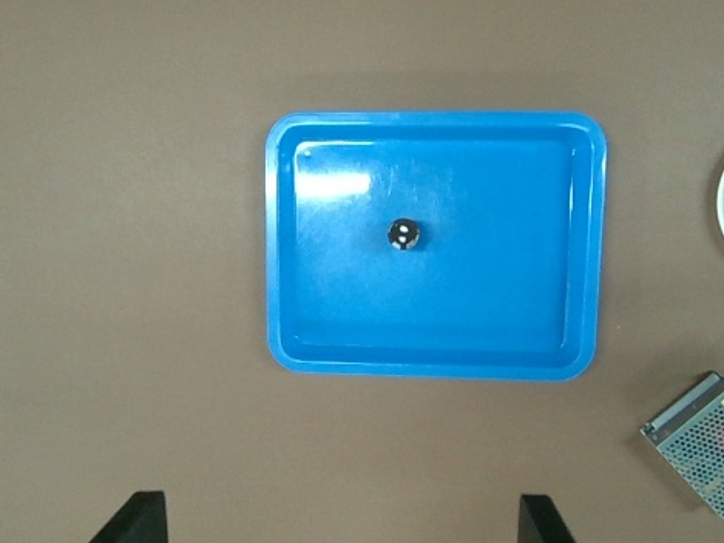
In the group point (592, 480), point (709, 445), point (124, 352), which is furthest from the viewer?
point (124, 352)

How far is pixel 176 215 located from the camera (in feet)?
2.15

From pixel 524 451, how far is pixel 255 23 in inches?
21.02

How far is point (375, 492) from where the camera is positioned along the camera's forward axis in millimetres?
663

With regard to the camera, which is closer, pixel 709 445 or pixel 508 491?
pixel 709 445

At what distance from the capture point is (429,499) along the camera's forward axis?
657mm

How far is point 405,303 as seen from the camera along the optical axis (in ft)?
2.09

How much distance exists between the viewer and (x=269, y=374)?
66.3cm

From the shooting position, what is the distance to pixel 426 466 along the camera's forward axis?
654mm

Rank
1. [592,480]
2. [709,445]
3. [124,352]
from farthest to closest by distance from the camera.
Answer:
[124,352] → [592,480] → [709,445]

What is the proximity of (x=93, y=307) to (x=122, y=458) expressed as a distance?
18.0 centimetres

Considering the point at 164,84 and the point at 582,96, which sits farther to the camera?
the point at 164,84

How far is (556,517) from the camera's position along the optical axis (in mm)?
132

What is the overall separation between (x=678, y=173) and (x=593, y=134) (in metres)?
0.11

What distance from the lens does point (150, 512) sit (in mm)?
139

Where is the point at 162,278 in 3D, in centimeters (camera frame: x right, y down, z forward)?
(-21.9, 0.8, 66.5)

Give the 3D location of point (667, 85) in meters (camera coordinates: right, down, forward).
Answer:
(0.303, -0.184, 0.590)

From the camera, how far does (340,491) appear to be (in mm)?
668

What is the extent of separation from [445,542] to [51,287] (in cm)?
53.0

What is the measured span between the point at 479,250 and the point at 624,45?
0.806ft

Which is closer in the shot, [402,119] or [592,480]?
[402,119]

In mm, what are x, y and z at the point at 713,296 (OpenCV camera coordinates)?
(364, 26, 604)

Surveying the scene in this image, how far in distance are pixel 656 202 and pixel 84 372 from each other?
2.134ft
